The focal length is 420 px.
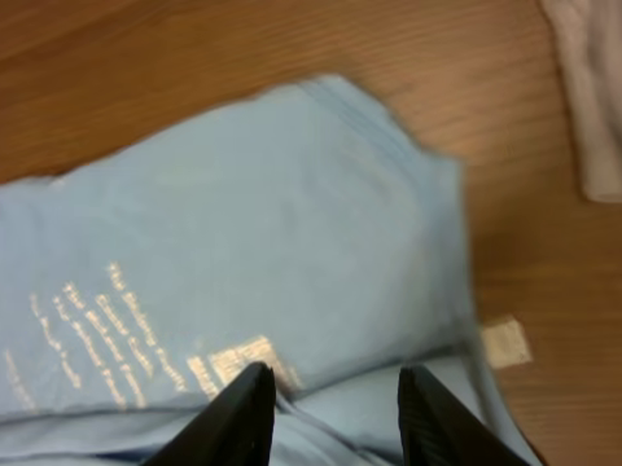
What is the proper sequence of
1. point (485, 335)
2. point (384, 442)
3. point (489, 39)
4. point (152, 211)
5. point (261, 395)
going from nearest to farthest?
point (261, 395)
point (489, 39)
point (485, 335)
point (384, 442)
point (152, 211)

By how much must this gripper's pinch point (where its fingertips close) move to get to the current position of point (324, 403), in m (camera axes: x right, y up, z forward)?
(0.005, -0.083, 0.196)

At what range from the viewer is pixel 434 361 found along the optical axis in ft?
0.859

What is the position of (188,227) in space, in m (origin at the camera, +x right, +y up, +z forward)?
(-0.087, 0.004, 0.307)

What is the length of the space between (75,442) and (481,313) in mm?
355

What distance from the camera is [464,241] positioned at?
0.246 meters

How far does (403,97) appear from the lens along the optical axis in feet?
0.809

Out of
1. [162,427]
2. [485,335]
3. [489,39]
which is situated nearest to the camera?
[489,39]

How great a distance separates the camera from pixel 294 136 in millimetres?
272

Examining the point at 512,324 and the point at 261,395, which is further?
the point at 512,324

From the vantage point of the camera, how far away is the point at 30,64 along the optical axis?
0.332 metres

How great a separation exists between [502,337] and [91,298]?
0.306 m

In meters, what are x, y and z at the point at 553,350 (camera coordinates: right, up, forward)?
(0.143, -0.069, 0.238)

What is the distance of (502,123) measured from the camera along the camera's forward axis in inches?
9.09

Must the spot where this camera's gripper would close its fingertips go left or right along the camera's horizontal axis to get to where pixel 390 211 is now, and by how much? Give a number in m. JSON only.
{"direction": "right", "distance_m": 0.044}

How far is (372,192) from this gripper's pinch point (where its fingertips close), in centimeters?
17.9

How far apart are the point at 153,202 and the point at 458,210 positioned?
213 mm

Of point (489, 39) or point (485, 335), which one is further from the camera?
point (485, 335)

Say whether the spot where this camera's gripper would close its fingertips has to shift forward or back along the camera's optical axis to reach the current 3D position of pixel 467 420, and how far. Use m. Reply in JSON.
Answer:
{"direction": "back", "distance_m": 0.030}

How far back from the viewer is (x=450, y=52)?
0.771 ft

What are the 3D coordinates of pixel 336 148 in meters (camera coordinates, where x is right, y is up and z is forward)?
(0.016, 0.053, 0.264)

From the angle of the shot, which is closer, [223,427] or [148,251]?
[223,427]

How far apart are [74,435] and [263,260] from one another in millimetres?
245

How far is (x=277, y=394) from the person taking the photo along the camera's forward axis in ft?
0.986

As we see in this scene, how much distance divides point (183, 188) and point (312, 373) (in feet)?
0.520

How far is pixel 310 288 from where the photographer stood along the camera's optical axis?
28.2cm

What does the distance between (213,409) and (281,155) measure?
0.724 feet
